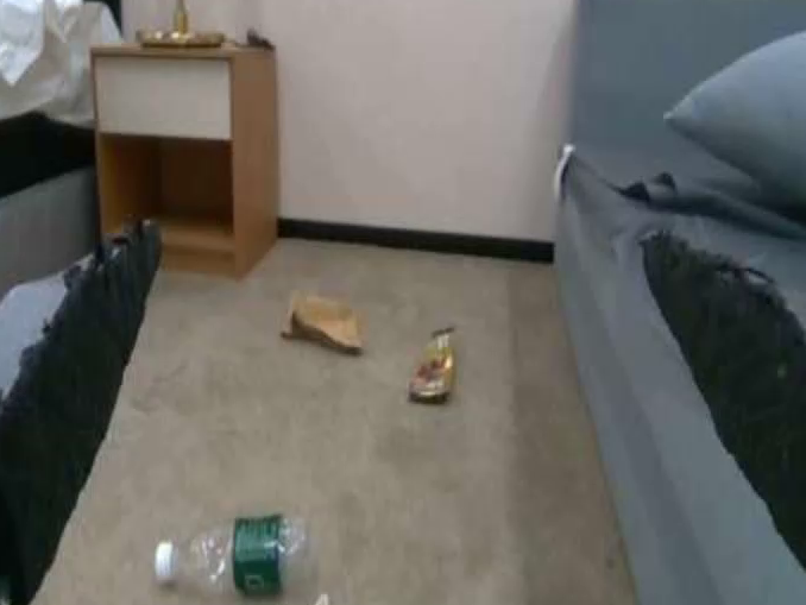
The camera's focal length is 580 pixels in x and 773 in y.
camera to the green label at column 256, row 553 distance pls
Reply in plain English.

The green label at column 256, row 553 lies at roughly 670 millimetres from the camera.

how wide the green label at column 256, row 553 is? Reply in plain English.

To fit around the green label at column 256, row 553, the fingers should spread 55 millimetres.

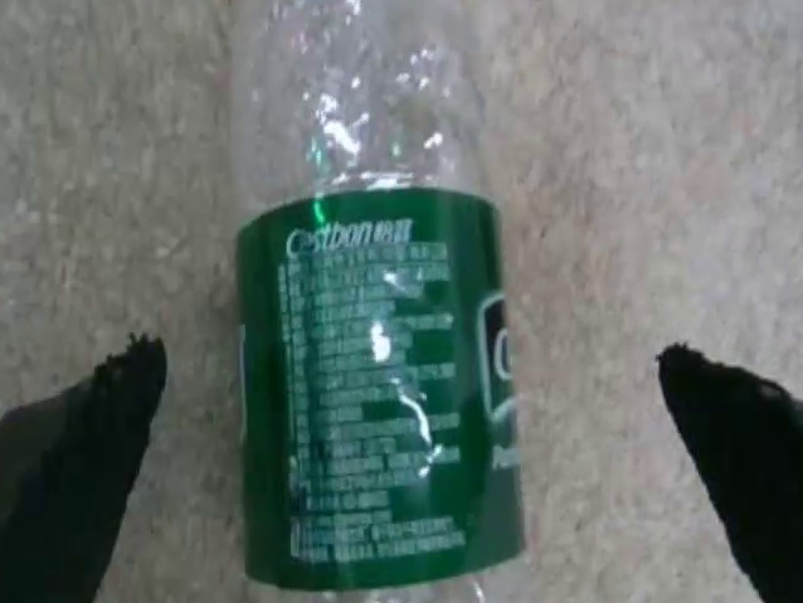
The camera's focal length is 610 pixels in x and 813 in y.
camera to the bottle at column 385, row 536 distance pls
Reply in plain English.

The bottle at column 385, row 536 lies at roughly 110 millimetres from the camera.

